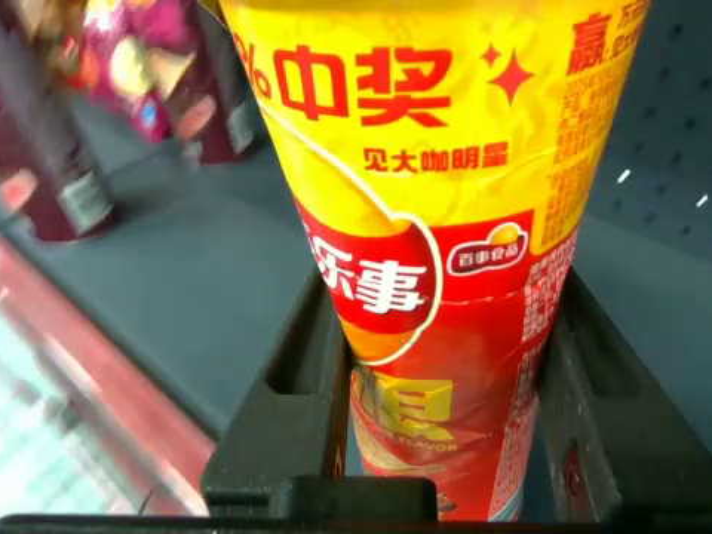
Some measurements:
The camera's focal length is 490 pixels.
The camera's distance to the spot at pixel (171,174) is greater than its distance to the spot at pixel (524,263) by 14.0in.
The distance between the lens and the spot at pixel (28,110) is 12.5in.
Comparing how far the spot at pixel (54,203) and the spot at pixel (241,456) are from the camera, the nearer is the spot at pixel (241,456).
The spot at pixel (524,263) and the spot at pixel (171,174) sit about 16.0in from each other.
